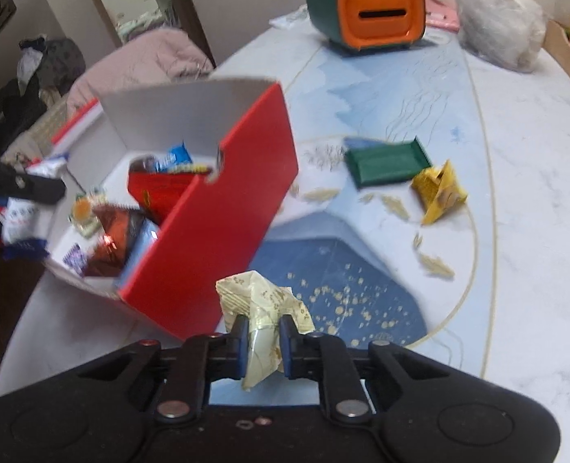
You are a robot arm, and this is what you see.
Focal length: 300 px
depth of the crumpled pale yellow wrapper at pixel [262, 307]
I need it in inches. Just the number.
5.2
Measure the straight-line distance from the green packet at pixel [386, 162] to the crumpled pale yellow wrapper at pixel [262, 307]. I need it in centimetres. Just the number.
21.9
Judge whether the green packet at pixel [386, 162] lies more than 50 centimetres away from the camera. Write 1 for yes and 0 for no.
0
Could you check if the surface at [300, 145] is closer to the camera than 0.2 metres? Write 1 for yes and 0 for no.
0
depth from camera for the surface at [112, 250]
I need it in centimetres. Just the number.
21.7
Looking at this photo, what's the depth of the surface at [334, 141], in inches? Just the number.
13.2
